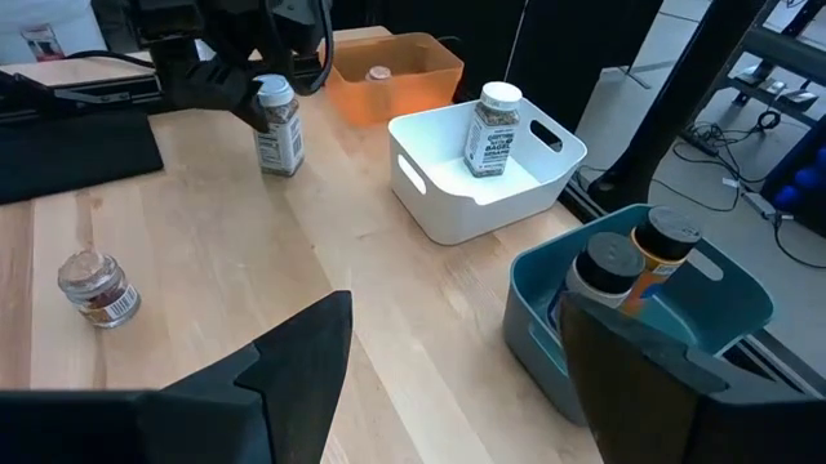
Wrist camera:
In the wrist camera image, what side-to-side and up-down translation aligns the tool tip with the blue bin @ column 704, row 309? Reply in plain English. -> Lining up the fingers on the blue bin @ column 704, row 309 means moving them 0.261 m to the right and 0.150 m down.
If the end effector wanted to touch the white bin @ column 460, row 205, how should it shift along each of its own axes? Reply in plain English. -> The hand-frame displacement from the fingertips to the white bin @ column 460, row 205 is 0.030 m to the right, 0.059 m down and 0.287 m forward.
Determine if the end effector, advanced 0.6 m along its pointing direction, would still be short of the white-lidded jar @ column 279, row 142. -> nope
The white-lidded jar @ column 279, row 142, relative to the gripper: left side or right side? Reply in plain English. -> To line up with the white-lidded jar @ column 279, row 142, the gripper must shift left.
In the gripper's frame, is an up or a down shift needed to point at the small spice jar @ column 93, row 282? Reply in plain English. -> In the tool frame, pointing straight at the small spice jar @ column 93, row 282 requires the gripper to move down.
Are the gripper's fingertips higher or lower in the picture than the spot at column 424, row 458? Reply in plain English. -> The gripper's fingertips are higher in the picture.
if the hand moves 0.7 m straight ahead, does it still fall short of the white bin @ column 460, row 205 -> nope
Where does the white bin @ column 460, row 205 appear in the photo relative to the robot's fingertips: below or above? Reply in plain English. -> In the photo, the white bin @ column 460, row 205 is above the robot's fingertips.
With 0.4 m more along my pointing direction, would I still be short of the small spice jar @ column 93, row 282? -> nope
